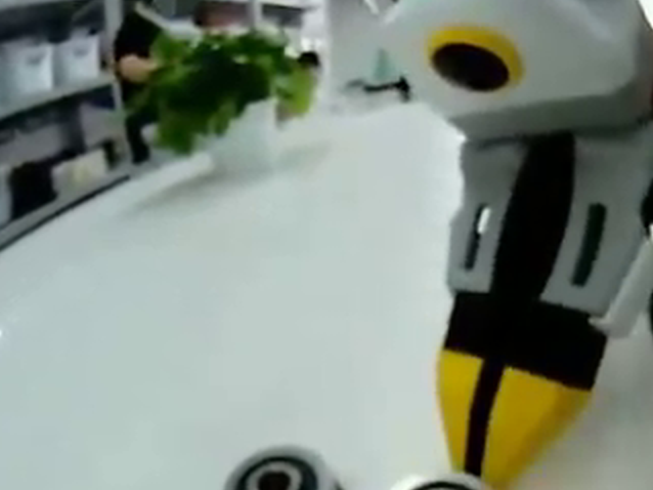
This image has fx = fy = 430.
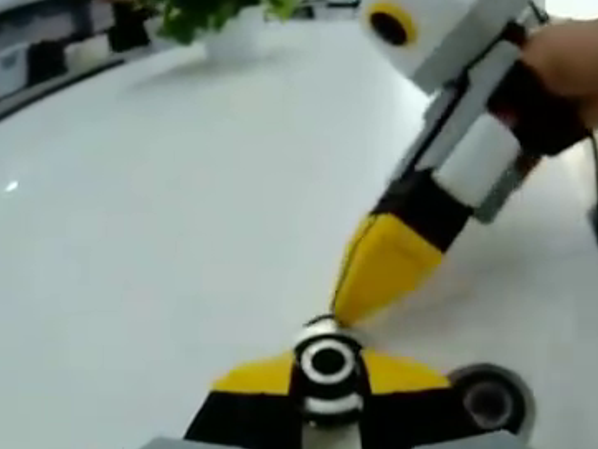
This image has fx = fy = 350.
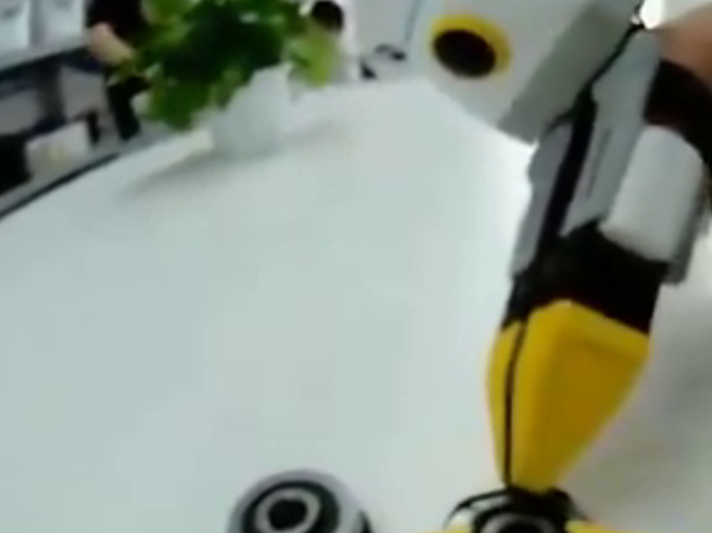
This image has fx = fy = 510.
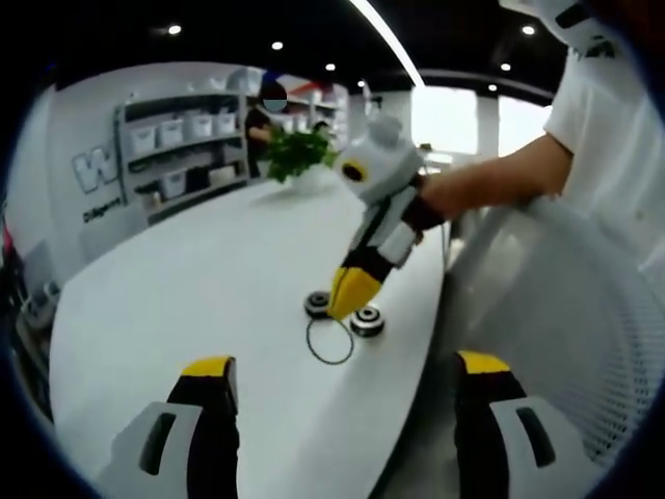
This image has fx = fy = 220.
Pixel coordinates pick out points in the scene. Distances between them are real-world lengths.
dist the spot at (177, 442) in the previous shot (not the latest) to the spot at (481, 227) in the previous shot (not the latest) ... 25 cm.
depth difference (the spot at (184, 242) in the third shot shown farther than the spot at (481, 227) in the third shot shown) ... 10 cm.
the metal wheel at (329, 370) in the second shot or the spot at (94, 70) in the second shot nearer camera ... The metal wheel at (329, 370) in the second shot.
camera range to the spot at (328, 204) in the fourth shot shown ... 76 cm.
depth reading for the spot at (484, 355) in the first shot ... 13 cm.
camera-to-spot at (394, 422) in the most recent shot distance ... 15 cm.
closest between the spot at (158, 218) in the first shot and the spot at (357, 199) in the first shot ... The spot at (357, 199) in the first shot.
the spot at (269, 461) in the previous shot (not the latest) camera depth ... 19 cm.
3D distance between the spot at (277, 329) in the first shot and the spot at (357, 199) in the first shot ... 26 cm.
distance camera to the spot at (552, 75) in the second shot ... 12 cm.
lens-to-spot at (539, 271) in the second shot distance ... 17 cm.
